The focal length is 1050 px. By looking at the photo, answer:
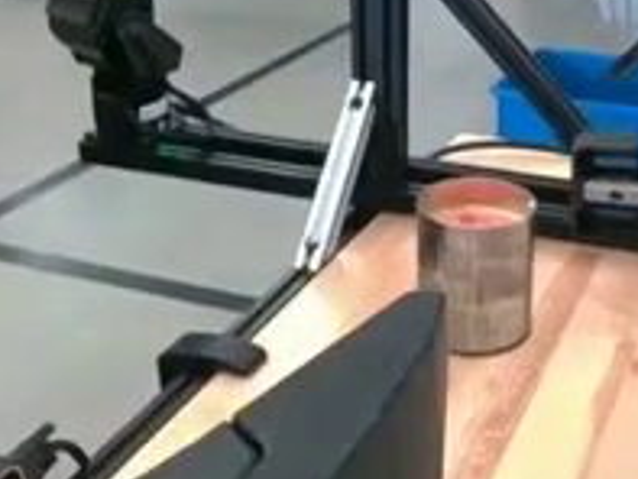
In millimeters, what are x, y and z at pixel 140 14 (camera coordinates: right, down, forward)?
(-142, -187, 892)

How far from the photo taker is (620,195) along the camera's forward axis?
474 mm

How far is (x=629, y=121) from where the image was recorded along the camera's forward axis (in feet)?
7.91

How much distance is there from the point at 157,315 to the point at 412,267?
1725mm

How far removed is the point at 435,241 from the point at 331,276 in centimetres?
13.7

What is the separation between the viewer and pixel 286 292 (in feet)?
2.46

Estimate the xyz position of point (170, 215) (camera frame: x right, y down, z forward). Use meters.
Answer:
(-0.380, -0.070, 2.921)

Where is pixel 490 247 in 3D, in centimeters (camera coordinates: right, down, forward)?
(10.6, 0.5, 63.5)

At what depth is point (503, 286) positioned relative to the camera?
2.128 feet

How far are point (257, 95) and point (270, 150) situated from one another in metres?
2.60

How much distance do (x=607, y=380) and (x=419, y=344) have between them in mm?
567

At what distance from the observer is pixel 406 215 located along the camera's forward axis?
0.85 m

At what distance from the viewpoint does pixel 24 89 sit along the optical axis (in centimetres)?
384.6

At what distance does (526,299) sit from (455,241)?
0.07m

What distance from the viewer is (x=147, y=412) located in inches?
24.81

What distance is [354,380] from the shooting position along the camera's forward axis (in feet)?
0.28

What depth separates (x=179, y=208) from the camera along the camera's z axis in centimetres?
294.0
